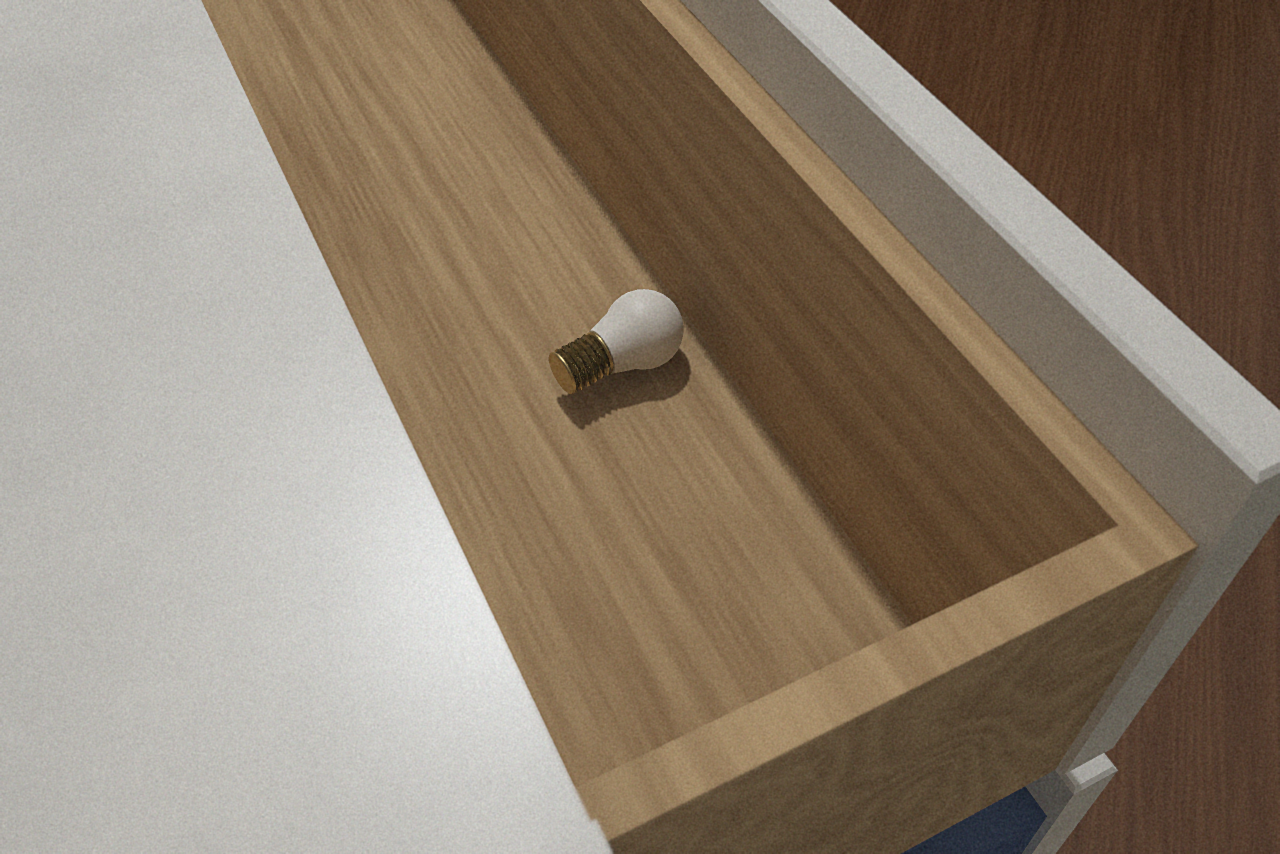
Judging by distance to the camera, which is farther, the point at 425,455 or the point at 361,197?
the point at 361,197

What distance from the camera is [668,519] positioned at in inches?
10.64

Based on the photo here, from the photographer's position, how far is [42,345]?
0.489 feet

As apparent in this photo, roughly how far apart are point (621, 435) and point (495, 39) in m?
0.166

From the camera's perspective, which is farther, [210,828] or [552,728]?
[552,728]

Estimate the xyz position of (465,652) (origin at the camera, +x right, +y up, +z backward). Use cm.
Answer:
(-1.8, -2.3, -12.0)

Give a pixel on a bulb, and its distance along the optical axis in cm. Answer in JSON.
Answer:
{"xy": [621, 341], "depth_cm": 28.4}

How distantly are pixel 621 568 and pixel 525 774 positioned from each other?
15.0 cm

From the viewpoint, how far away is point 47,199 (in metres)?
0.167

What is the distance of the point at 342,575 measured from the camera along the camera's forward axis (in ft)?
0.415

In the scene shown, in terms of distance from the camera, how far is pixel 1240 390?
6.45 inches

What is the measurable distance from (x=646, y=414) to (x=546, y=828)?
18.6cm

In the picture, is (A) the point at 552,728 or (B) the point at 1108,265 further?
(A) the point at 552,728

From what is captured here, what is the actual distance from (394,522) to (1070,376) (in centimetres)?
11.0

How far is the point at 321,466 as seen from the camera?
136 millimetres

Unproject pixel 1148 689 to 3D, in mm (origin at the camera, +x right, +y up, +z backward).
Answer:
(92, -48, -212)

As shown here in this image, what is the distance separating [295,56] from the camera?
390mm

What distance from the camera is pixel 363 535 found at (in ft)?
0.425
